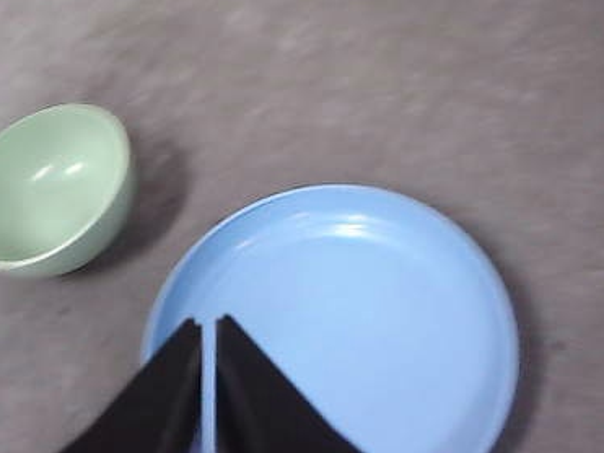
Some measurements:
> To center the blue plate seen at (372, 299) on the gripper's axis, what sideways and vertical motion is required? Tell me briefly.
Move 9.6cm right and 15.3cm down.
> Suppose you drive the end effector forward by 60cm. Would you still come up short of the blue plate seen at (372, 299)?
no
